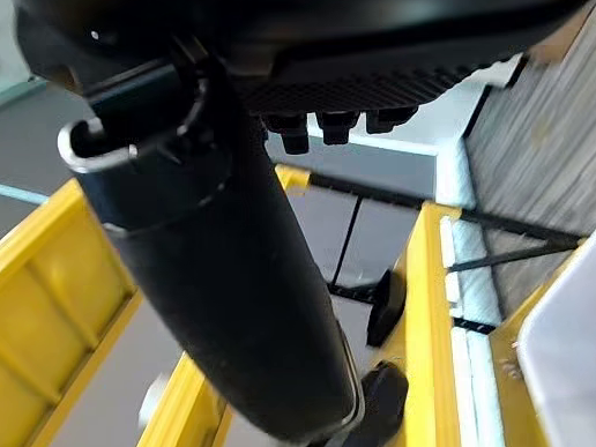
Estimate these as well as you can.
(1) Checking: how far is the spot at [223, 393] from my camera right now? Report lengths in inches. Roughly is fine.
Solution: 3 in
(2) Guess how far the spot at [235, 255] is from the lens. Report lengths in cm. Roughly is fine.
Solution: 6 cm
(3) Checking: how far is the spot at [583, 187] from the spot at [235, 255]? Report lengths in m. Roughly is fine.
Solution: 1.42 m
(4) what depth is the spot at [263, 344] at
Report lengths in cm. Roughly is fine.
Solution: 7 cm
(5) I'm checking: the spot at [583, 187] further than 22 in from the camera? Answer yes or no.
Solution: yes
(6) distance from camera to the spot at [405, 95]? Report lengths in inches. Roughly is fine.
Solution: 3 in
